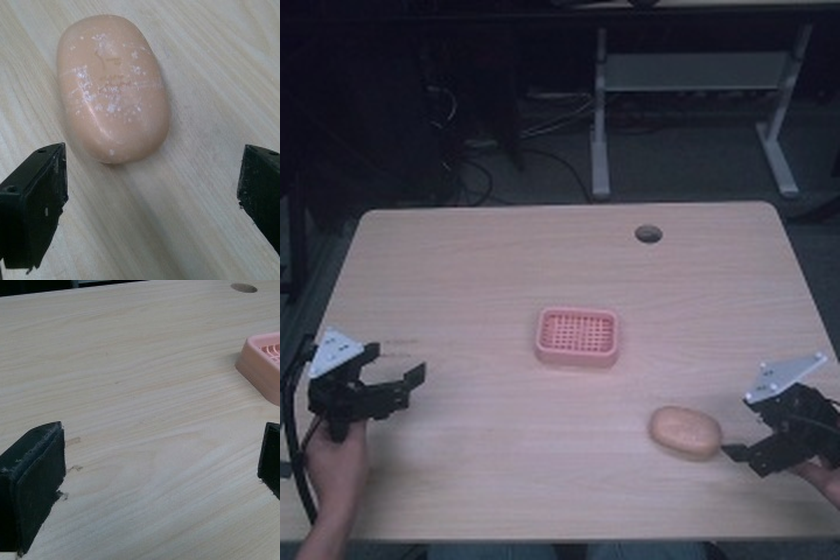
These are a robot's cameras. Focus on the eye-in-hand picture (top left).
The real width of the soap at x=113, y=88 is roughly two inches.
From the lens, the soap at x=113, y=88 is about five inches away.
